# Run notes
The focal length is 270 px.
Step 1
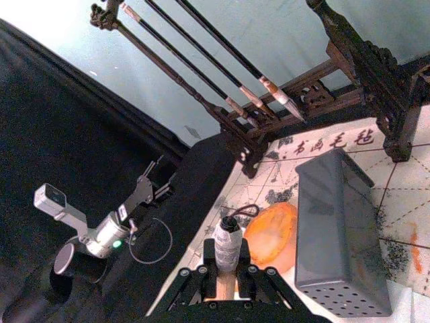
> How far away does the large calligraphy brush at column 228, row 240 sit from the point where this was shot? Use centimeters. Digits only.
13.9
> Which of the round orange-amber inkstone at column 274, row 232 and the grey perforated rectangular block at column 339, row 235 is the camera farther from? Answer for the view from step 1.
round orange-amber inkstone
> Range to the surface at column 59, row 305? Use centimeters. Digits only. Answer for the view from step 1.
50.5
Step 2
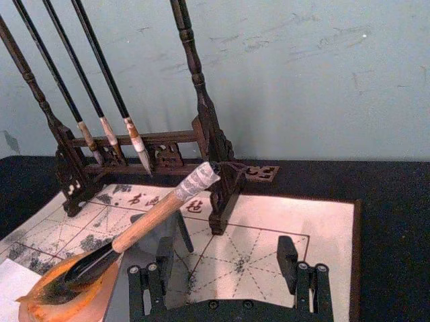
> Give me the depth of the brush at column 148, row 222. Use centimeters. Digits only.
18.0
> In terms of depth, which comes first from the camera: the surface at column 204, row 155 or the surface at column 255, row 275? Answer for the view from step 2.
surface at column 255, row 275
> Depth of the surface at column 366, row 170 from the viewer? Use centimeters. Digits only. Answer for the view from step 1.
28.1
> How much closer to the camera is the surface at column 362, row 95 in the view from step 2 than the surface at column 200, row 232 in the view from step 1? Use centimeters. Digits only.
21.0
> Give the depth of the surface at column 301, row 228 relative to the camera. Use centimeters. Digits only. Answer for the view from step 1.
20.8
